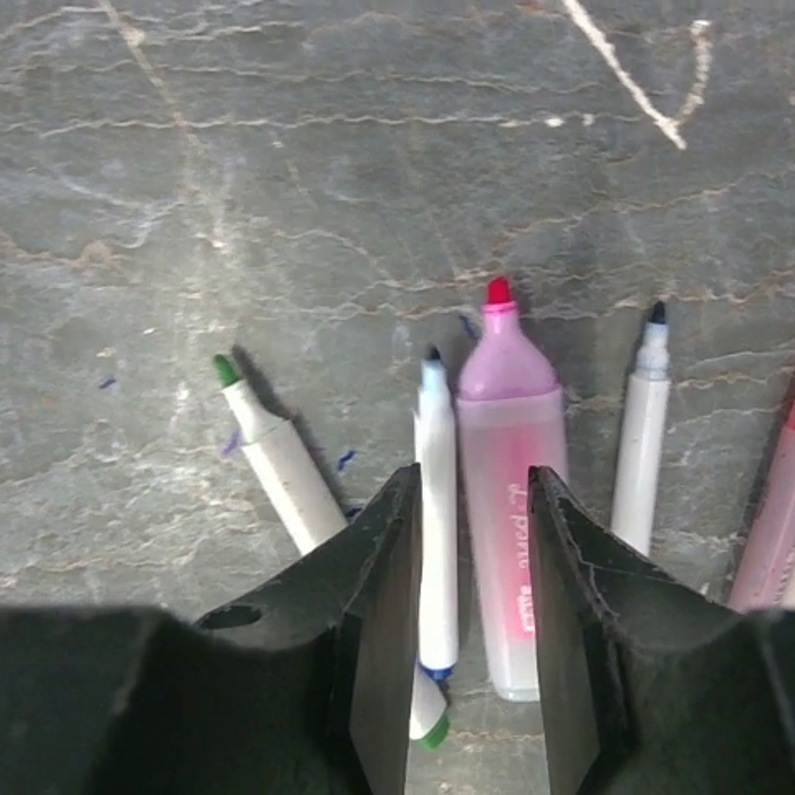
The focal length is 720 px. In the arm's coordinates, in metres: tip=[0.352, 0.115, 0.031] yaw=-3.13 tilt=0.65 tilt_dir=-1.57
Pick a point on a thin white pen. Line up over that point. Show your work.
Thin white pen: pixel (436, 429)
Spot straight below the gripper: (475, 462)
Offset right in the picture: about -0.010 m
Offset up in the picture: about 0.005 m
Picture right, in the arm's axes = (cos(yaw), sin(yaw)) = (cos(-3.13), sin(-3.13)) = (-1.000, -0.012)
Picture up, in the arm's axes = (-sin(yaw), cos(yaw)) = (0.012, -1.000)
Move = offset right * picture right + offset up * picture up = -0.010 * (-1.000, -0.012) + 0.005 * (0.012, -1.000) = (0.010, -0.005) m
New position = tip + move = (0.352, 0.115) + (0.010, -0.005) = (0.362, 0.110) m
Distance to move = sqrt(0.010^2 + (-0.005)^2) = 0.011 m
Lined up before moving (within 0.02 m)? 0.011 < 0.02, so yes
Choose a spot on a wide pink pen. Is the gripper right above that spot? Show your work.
Wide pink pen: pixel (509, 385)
Spot straight below the gripper: (475, 462)
Offset right in the picture: about 0.007 m
Offset up in the picture: about 0.019 m
Picture right, in the arm's axes = (cos(yaw), sin(yaw)) = (cos(-3.13), sin(-3.13)) = (-1.000, -0.012)
Picture up, in the arm's axes = (-sin(yaw), cos(yaw)) = (0.012, -1.000)
Move = offset right * picture right + offset up * picture up = 0.007 * (-1.000, -0.012) + 0.019 * (0.012, -1.000) = (-0.007, -0.019) m
New position = tip + move = (0.352, 0.115) + (-0.007, -0.019) = (0.345, 0.096) m
Distance to move = sqrt((-0.007)^2 + (-0.019)^2) = 0.02025 m
Lined up (within 0.02 m)? 0.02025 >= 0.02, so no
